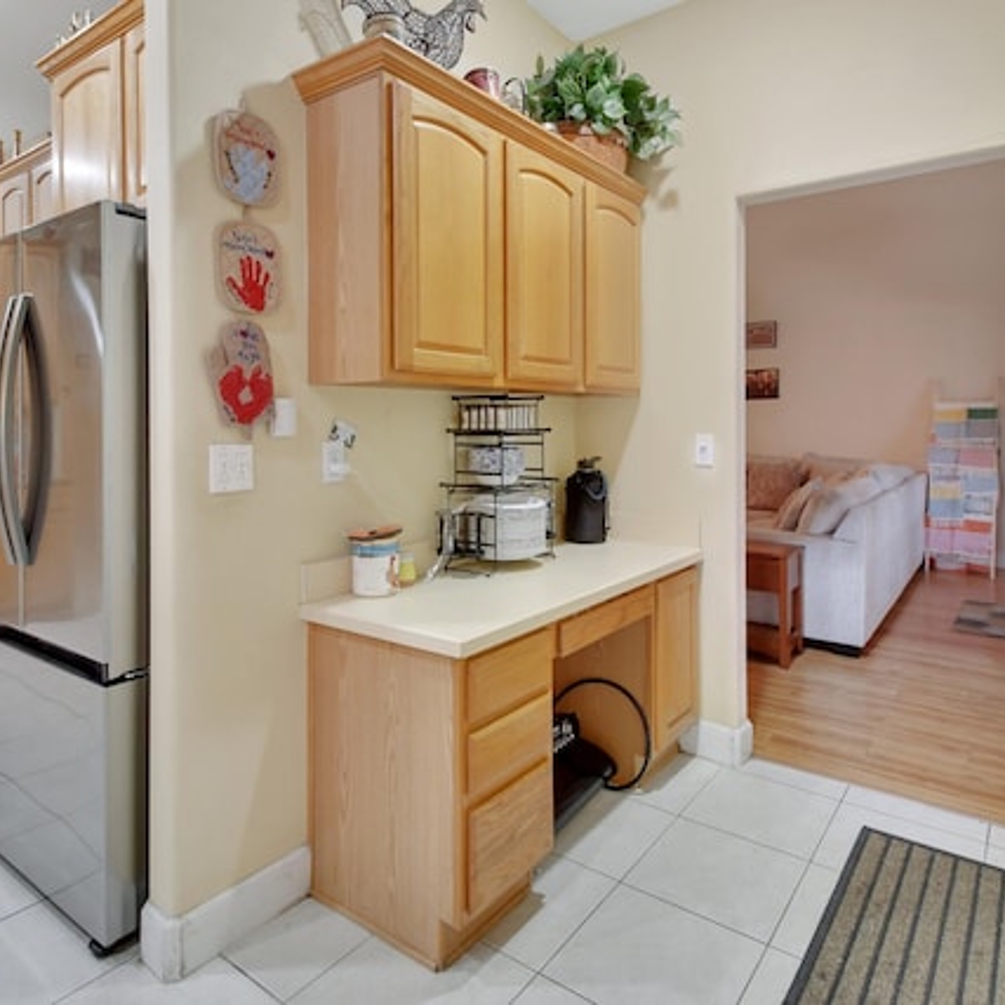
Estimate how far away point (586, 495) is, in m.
2.85
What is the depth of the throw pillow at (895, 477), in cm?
508.8
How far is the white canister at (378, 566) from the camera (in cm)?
203.5
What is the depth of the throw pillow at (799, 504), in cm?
435.2
